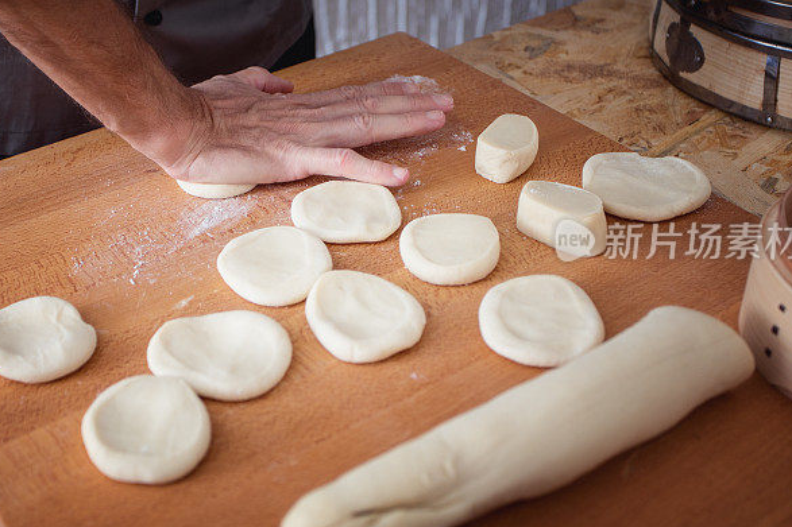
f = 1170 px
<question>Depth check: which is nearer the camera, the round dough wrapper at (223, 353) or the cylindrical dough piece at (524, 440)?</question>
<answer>cylindrical dough piece</answer>
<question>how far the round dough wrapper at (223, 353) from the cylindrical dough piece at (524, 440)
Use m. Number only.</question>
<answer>0.193</answer>
